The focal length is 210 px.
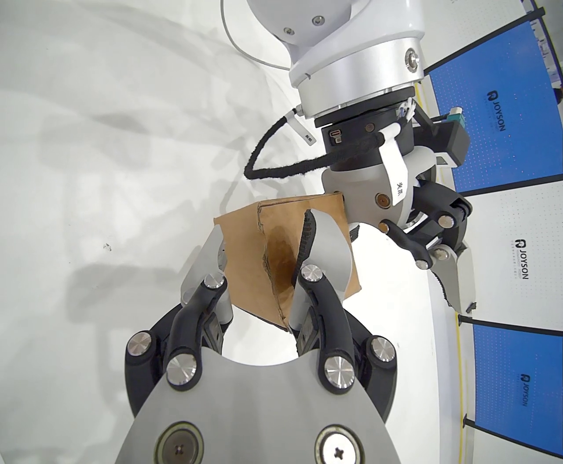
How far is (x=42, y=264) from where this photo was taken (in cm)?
12.7

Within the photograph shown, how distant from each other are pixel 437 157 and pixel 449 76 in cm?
298.6

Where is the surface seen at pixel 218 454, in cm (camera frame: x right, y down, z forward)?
(-1.1, 5.0, 4.2)

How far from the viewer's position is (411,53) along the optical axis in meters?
0.099

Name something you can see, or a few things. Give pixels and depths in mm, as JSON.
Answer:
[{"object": "small brown carton", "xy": [284, 214], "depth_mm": 127}]

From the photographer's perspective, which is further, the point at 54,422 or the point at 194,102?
the point at 194,102

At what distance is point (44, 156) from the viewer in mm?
132

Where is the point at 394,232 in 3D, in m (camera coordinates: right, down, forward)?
(0.082, 0.005, 0.136)

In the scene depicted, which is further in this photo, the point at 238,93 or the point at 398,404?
the point at 398,404

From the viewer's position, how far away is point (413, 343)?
13.95 inches

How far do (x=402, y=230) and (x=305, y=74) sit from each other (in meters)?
0.116

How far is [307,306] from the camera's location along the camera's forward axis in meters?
0.081

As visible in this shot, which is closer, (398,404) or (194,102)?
(194,102)

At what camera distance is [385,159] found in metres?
0.095

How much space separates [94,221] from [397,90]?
0.208 meters

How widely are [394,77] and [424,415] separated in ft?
1.850

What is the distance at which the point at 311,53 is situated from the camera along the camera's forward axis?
109 millimetres

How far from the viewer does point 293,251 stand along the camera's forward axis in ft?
0.430
